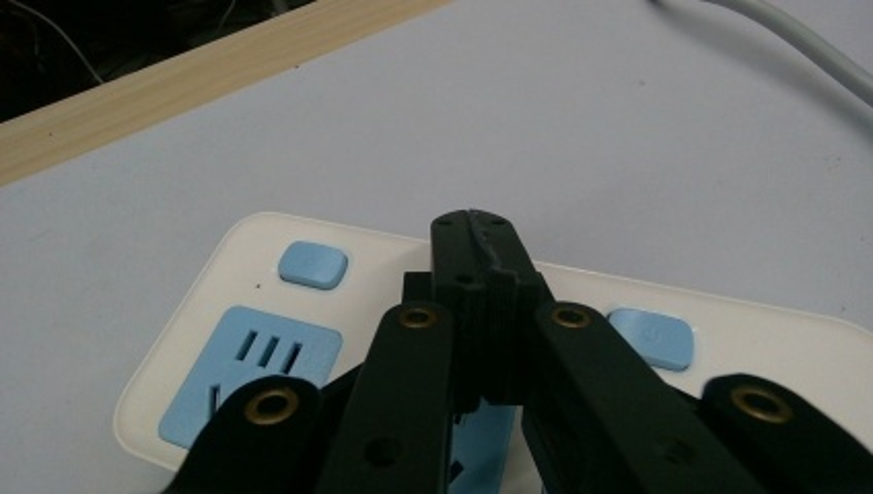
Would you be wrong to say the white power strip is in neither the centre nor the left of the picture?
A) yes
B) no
B)

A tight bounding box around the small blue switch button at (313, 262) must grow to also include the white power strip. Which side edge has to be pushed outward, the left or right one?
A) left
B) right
B)

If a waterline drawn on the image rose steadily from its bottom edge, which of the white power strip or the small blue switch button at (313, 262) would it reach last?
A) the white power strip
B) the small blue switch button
B)

